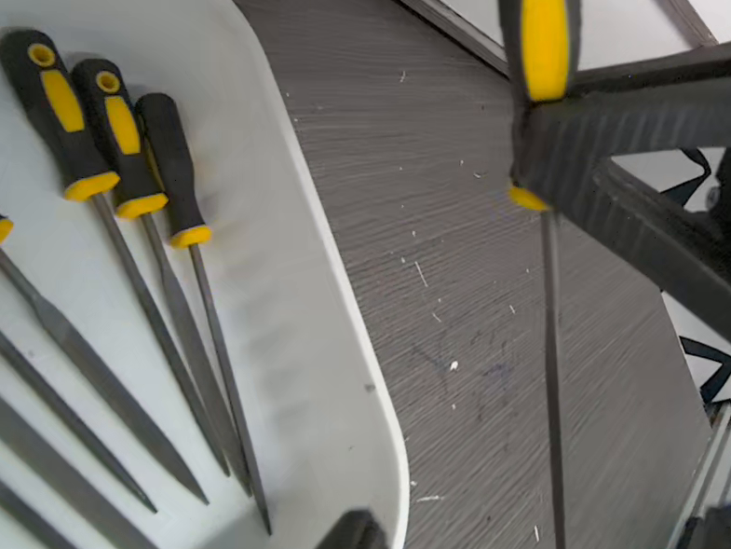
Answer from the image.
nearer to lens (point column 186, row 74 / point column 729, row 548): point column 729, row 548
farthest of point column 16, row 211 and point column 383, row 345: point column 383, row 345
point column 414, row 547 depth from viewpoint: 13.6 inches
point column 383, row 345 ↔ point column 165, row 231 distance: 5.2 inches
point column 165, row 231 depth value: 11.4 inches
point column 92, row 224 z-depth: 10.8 inches
